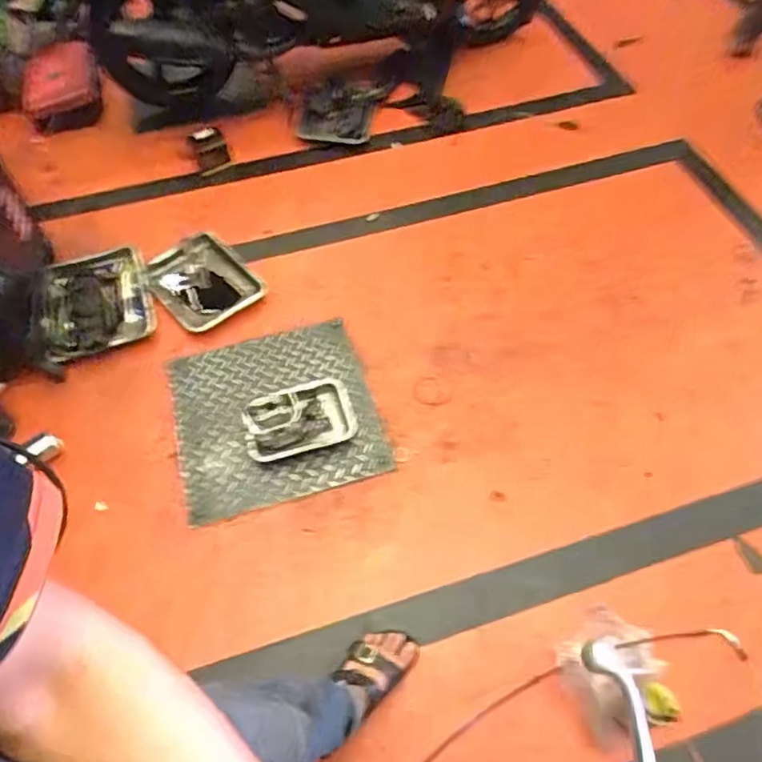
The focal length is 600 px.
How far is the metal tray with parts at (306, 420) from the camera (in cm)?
145.4
